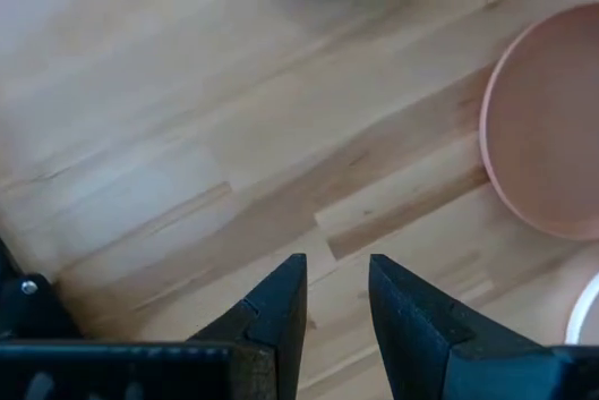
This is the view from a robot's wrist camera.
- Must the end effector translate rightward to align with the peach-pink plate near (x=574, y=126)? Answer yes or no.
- Yes
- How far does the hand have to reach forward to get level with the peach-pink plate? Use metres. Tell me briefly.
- That'd be 0.223 m.
